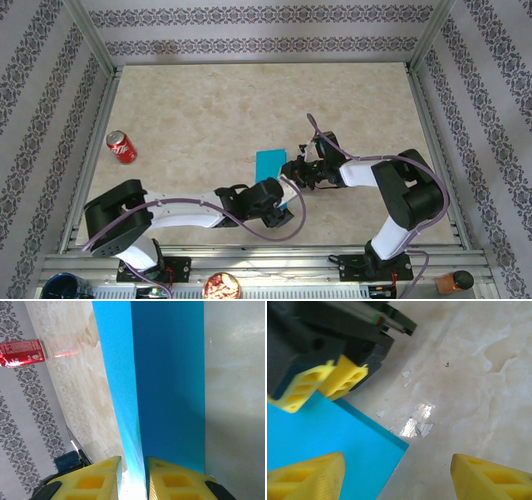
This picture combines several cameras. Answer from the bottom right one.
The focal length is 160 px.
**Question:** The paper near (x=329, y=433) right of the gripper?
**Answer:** no

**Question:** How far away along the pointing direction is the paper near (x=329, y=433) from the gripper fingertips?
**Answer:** The paper near (x=329, y=433): 1.1 in.

